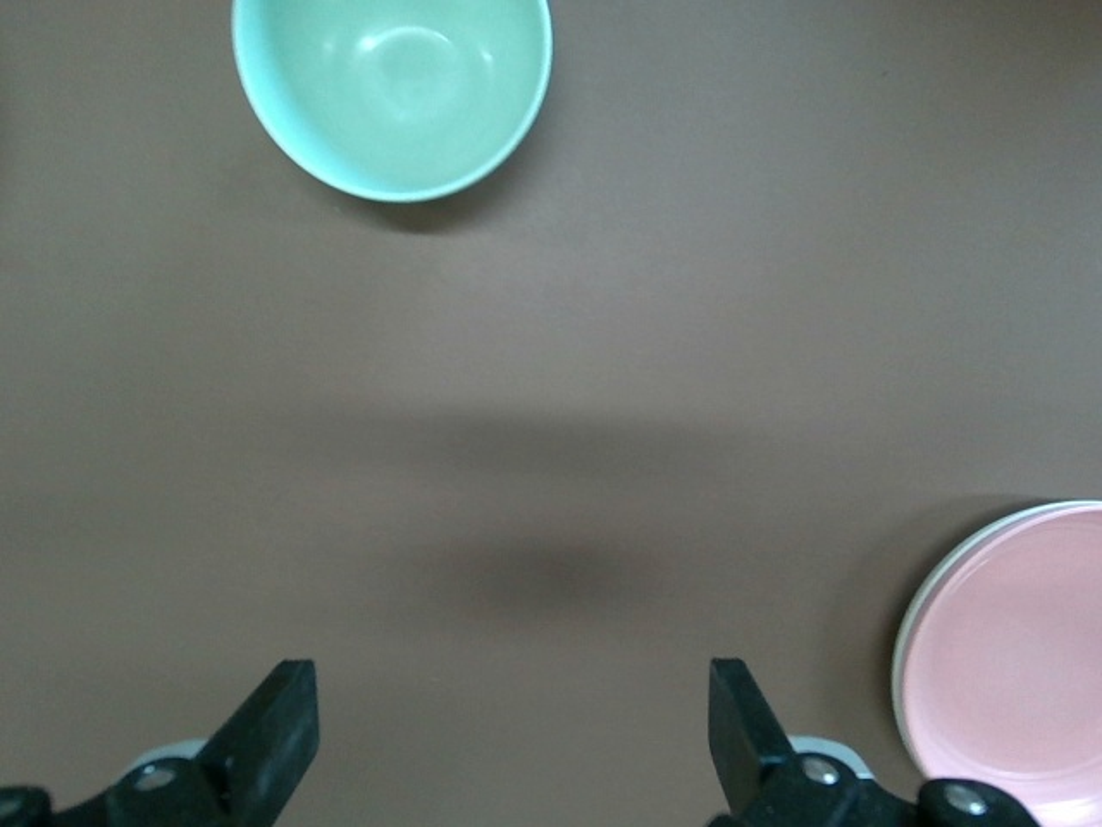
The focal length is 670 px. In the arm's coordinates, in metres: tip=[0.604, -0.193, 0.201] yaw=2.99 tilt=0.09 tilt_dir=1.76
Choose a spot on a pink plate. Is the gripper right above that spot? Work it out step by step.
Pink plate: at (996, 681)
Spot straight below the gripper: (526, 467)
Offset right in the image ≈ 0.277 m
Offset up in the image ≈ -0.136 m
Image right, in the arm's axes = (cos(yaw), sin(yaw)) = (cos(2.99), sin(2.99)) = (-0.989, 0.151)
Image up, in the arm's axes = (-sin(yaw), cos(yaw)) = (-0.151, -0.989)
Move = offset right · image right + offset up · image up = 0.277 · (-0.989, 0.151) + (-0.136) · (-0.151, -0.989) = (-0.253, 0.176) m
New position = tip + move = (0.604, -0.193) + (-0.253, 0.176) = (0.351, -0.017) m
Distance to move = √((-0.253)² + 0.176²) = 0.308 m
Lined up (within 0.02 m)? 0.308 ≥ 0.02, so no
